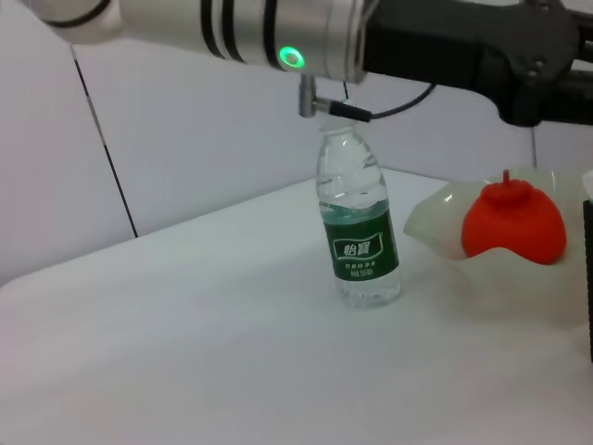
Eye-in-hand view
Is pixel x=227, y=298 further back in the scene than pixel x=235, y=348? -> yes
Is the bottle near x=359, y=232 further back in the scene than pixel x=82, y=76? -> no
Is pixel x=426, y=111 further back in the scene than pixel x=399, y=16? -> yes
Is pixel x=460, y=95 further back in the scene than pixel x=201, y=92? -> no
